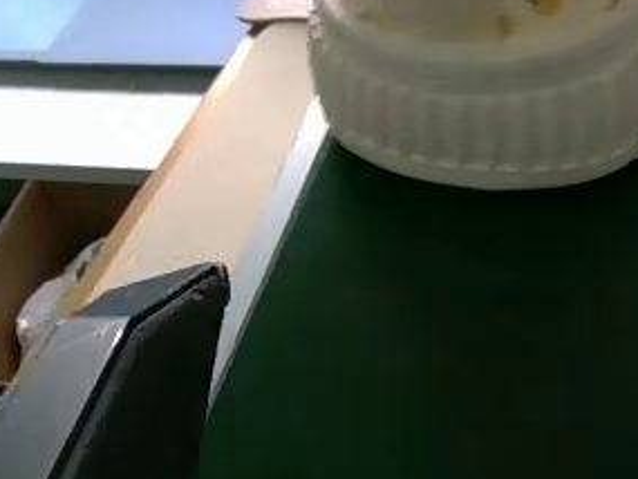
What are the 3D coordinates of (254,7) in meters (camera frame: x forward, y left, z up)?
(0.315, 0.022, 0.081)

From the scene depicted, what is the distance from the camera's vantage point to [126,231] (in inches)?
9.86

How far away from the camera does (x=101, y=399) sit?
0.071m

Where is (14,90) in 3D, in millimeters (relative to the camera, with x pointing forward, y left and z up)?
(472, 152, 75)

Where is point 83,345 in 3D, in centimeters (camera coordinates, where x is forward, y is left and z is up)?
(7.8, 2.0, -0.9)

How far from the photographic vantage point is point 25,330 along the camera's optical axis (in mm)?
869

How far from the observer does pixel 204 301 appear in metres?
0.099

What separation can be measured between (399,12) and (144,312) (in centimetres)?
9.5

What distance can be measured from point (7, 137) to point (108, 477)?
1.329 ft

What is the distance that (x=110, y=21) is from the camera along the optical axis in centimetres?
48.4

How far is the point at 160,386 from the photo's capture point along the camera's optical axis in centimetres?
8.3

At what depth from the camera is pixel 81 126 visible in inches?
17.28

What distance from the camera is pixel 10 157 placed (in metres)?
0.437

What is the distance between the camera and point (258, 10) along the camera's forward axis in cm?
31.2
